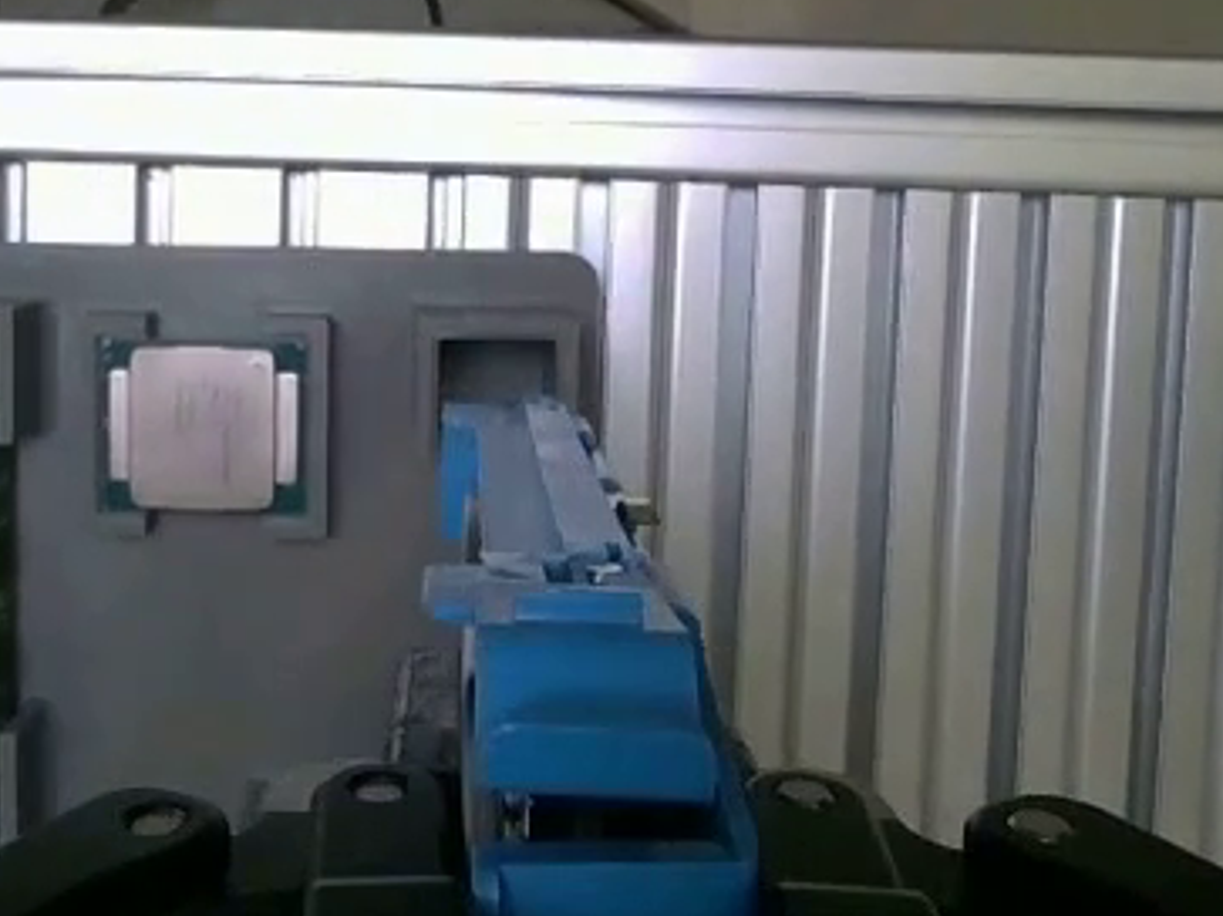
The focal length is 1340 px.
> The small square silver-topped chip: how wide?
About 3.7 cm.
> Along the viewing direction, how far away is the small square silver-topped chip?
About 34.0 cm.
